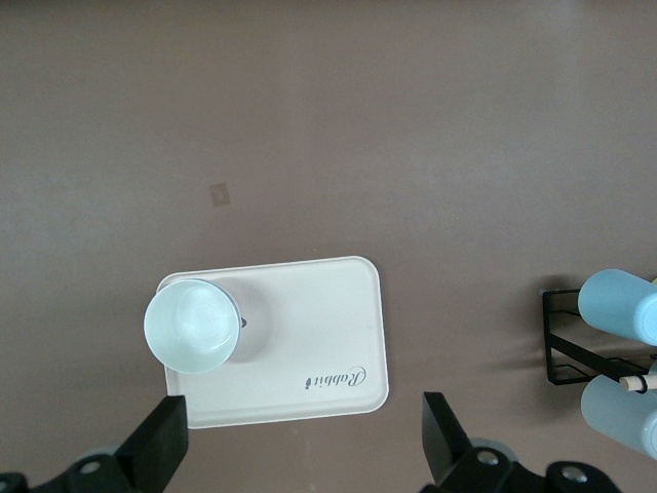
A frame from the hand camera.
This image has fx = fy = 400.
How much farther off is the spot at pixel column 474, row 438 than the spot at pixel column 611, row 279, in cm? A rough figure will do.
Answer: 12 cm
depth from camera for the bowl seen at column 193, row 326
I need it in cm. A rough figure will do.
Answer: 54 cm
Work out how far the spot at pixel column 227, row 286 is from the camera's viewpoint. I need it in cm. A rough figure will do.
Answer: 55 cm
distance the tray seen at column 308, row 329 and the bowl seen at column 193, row 326
I need it in cm. A rough figure will do.
Answer: 16 cm
Which is the closer of the two, the spot at pixel column 604, row 412 or the spot at pixel column 605, row 180?
Answer: the spot at pixel column 604, row 412
The tray seen at column 308, row 329 closer than 86 cm to the lens?
Answer: yes
Please tell me the depth of the spot at pixel column 33, row 240 as seen from the camera. I need it in cm. A rough figure will do.
Answer: 55 cm
So how far away from us is the spot at pixel column 199, row 109 in this picture, in cm? A rough figure will do.
Answer: 54 cm
